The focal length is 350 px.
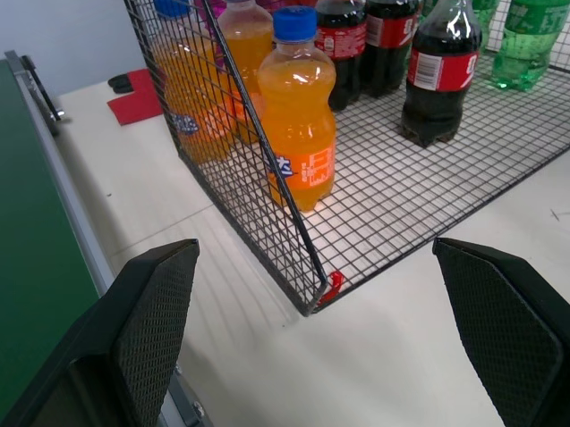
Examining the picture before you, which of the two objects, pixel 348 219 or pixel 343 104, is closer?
pixel 348 219

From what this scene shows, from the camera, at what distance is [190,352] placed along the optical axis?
234 mm

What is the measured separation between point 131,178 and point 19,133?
109 millimetres

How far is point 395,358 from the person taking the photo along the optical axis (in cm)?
21.9

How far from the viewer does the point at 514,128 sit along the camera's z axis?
15.22 inches

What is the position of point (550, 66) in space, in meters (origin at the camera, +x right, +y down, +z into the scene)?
(0.367, -0.204, 0.480)

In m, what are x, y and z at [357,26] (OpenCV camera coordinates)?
(0.076, -0.197, 0.367)

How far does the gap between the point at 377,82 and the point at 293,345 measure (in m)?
0.348

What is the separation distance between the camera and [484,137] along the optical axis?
381 millimetres

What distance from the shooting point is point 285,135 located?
267 millimetres

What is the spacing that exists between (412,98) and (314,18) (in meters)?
0.164

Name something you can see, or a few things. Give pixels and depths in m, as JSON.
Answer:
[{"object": "bottom tier stand orange bottles", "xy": [297, 111], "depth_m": 0.253}]

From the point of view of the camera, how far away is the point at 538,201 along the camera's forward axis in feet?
1.002

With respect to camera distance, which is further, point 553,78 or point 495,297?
point 553,78

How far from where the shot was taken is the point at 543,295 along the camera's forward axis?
66 millimetres

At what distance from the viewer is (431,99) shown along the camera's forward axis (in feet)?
1.101

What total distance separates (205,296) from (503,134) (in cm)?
35.4

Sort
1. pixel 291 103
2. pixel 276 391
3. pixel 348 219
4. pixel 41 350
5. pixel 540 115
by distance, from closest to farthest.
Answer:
pixel 41 350 → pixel 276 391 → pixel 291 103 → pixel 348 219 → pixel 540 115
